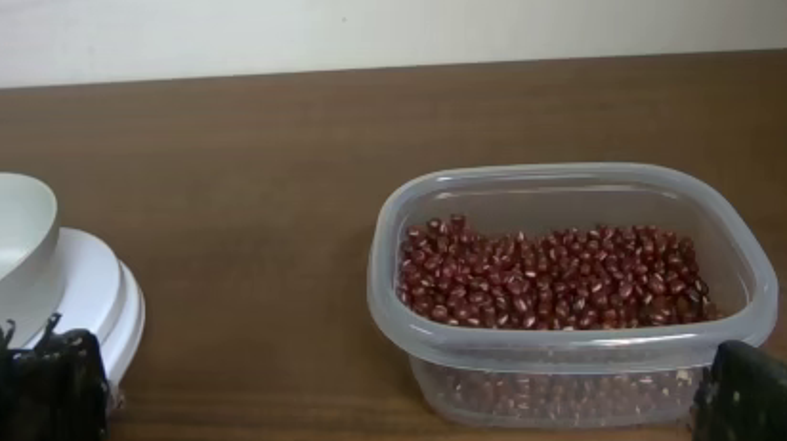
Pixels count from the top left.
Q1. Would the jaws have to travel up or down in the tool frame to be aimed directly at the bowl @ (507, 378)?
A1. The gripper should go down.

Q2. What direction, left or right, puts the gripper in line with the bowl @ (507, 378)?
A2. Right for the bowl @ (507, 378).

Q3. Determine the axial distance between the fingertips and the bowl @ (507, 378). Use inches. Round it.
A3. 4 in along the approach axis.

